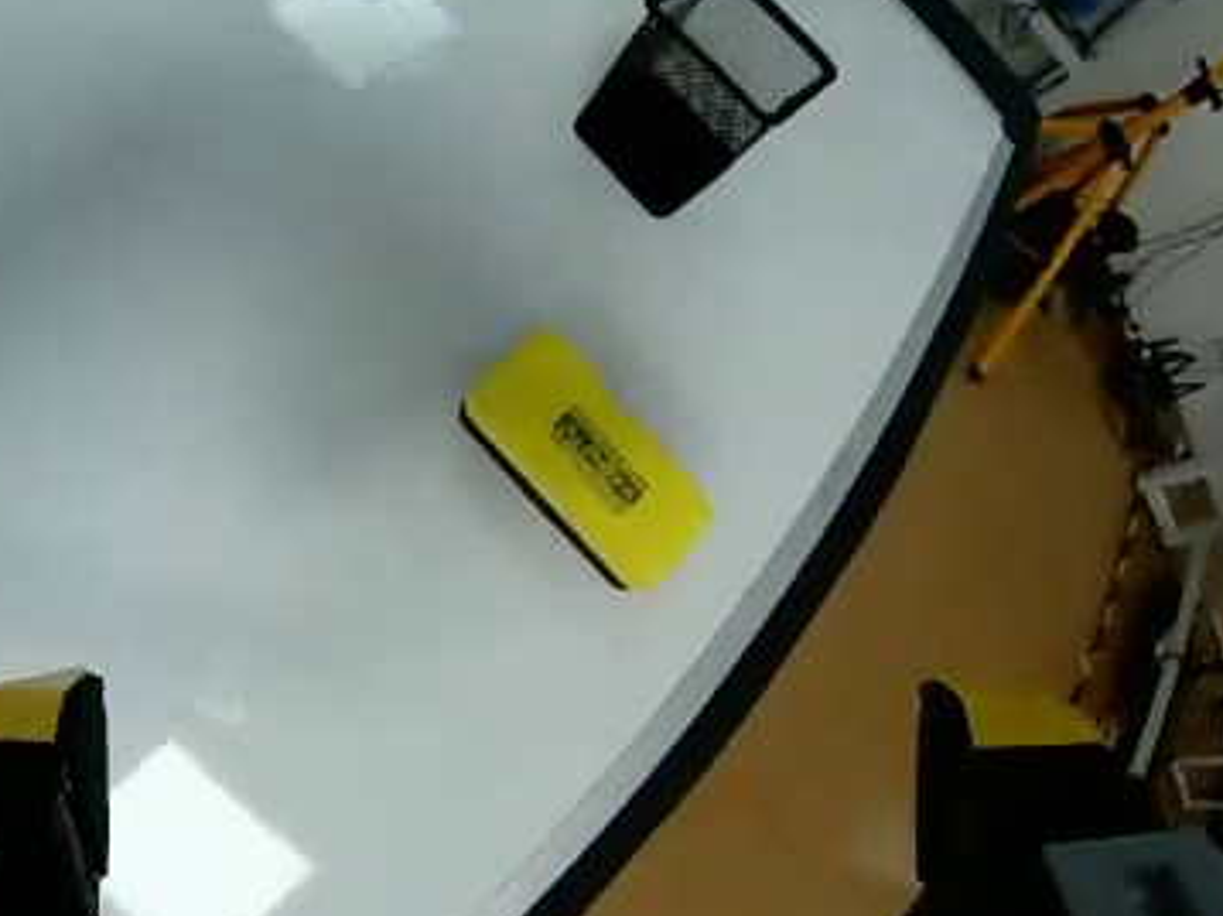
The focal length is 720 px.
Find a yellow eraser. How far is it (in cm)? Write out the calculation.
Location: (599, 473)
Endpoints: (498, 362), (680, 561)
Apparent size = sqrt((680 - 498)^2 + (561 - 362)^2) = 270 px
True size: about 10.9 cm
Distance = focal length * true size / apparent size = 720 * 10.9 / 270 = 29.1 cm
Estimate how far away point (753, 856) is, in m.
1.045
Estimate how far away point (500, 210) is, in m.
0.333
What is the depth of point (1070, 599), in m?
1.464
